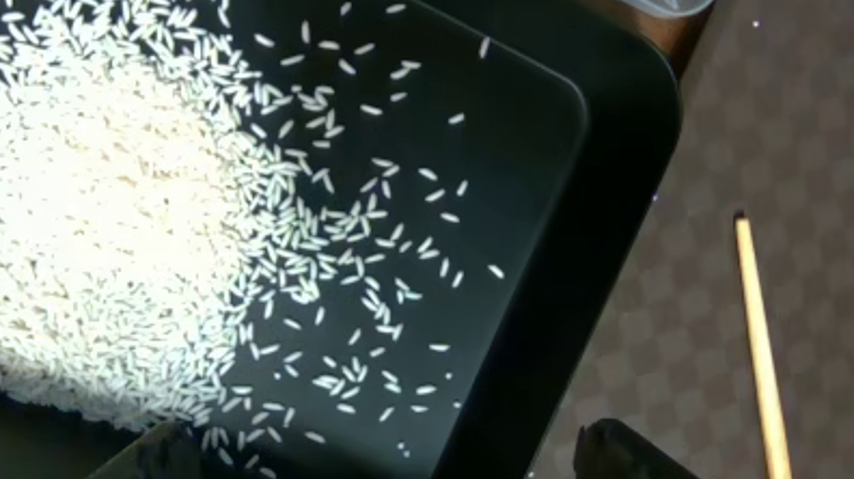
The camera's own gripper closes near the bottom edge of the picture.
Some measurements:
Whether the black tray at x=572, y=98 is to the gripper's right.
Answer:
yes
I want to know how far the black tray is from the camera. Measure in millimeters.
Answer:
244 mm
